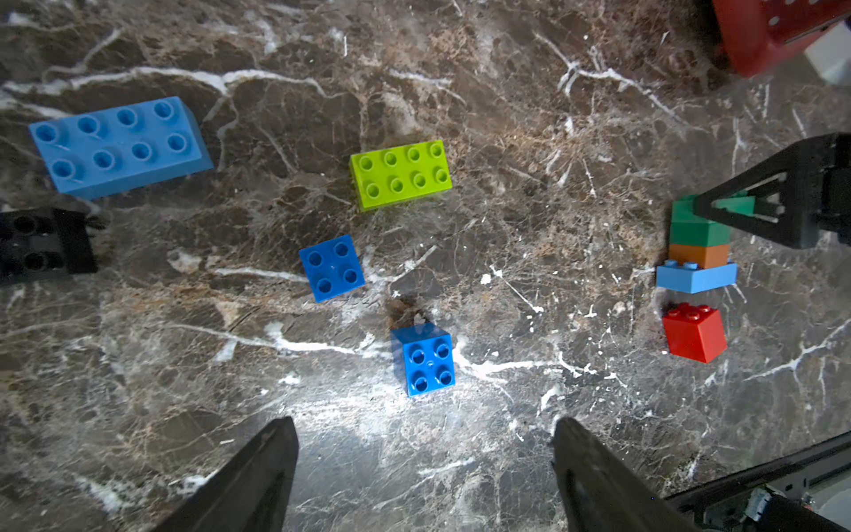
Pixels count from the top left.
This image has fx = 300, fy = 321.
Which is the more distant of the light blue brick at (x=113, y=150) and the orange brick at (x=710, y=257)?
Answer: The orange brick
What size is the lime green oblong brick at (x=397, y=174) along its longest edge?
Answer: 6.4cm
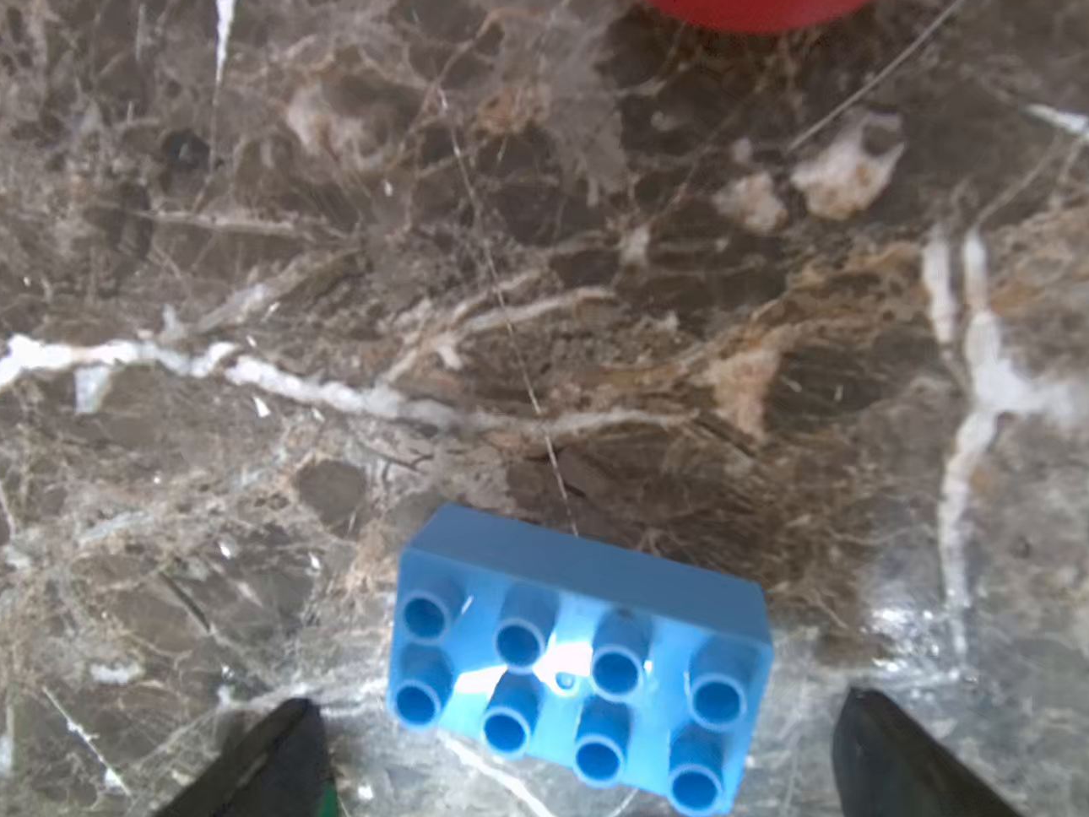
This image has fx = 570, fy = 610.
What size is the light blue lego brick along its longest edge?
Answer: 6.1cm
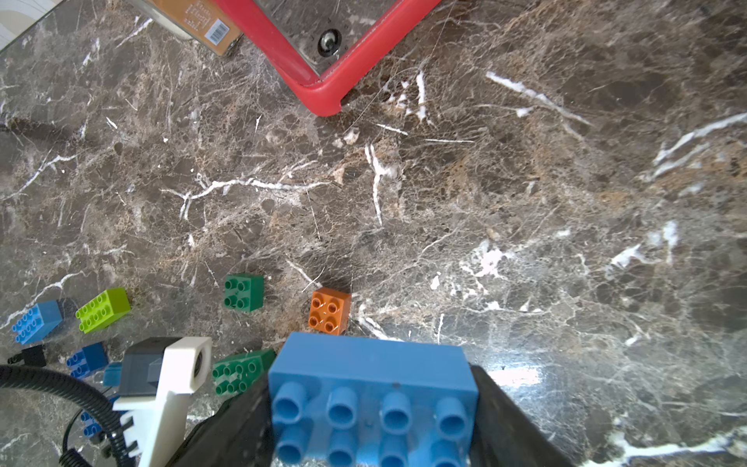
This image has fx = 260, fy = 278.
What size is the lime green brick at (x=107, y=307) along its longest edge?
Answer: 6.8cm
